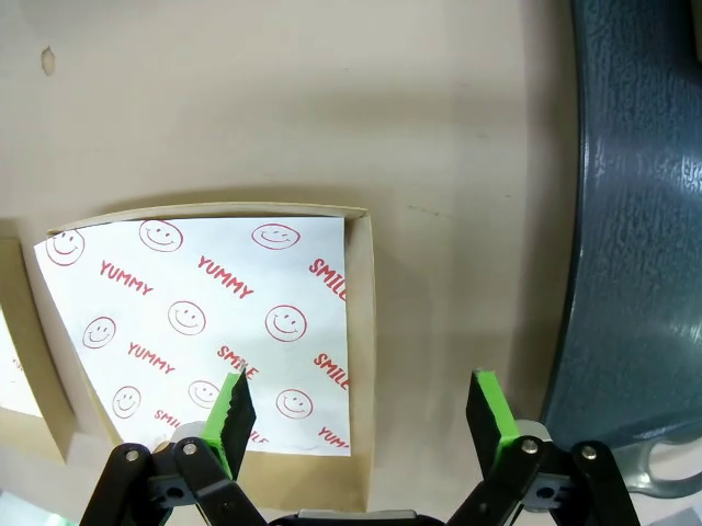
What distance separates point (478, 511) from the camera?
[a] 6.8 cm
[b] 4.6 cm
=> [a]
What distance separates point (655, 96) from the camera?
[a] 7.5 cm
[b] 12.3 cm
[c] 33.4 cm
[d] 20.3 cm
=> [b]
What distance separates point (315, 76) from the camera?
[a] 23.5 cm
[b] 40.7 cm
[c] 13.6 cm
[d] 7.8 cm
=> [c]
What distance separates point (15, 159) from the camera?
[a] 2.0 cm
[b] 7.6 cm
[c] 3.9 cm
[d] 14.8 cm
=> [d]
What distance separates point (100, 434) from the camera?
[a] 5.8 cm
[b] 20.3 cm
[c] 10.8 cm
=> [b]
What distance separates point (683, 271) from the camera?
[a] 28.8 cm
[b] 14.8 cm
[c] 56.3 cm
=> [b]
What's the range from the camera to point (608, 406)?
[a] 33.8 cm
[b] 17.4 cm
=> [b]
